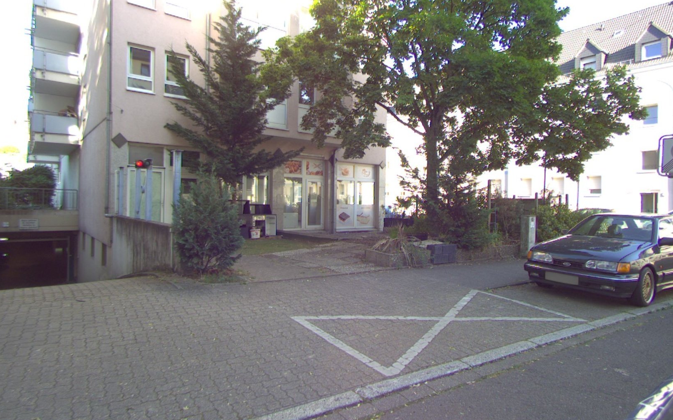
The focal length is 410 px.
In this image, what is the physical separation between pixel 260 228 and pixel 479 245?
7657 mm

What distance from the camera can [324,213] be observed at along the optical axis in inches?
712

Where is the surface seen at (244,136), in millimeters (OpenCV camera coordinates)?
(-3474, -2676, 15334)

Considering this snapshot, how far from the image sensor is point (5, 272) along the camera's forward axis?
2355 cm

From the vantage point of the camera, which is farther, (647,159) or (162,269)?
(647,159)

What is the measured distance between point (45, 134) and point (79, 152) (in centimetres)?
154

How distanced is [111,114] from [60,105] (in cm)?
1101

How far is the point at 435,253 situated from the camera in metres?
9.32

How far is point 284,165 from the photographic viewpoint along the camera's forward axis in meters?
16.5

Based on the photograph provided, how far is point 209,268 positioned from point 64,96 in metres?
18.8

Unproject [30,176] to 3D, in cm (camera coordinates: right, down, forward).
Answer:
(-1802, -190, 2356)

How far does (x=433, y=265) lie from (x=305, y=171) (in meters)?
9.46

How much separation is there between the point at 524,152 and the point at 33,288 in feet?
75.5

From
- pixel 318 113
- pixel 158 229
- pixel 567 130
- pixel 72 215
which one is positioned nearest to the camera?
pixel 158 229

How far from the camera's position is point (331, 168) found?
1798 centimetres

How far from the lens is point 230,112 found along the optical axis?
12077mm

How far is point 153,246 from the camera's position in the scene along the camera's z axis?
865cm

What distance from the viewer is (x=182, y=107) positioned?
45.4 feet

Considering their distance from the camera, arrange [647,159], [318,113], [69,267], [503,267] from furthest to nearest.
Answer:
[647,159] > [69,267] > [318,113] > [503,267]

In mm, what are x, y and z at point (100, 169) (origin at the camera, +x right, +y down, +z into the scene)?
(-8360, -1382, 14229)

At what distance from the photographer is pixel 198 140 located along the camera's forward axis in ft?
38.9

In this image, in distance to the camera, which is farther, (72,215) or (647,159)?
(647,159)

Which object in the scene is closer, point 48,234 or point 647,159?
point 48,234
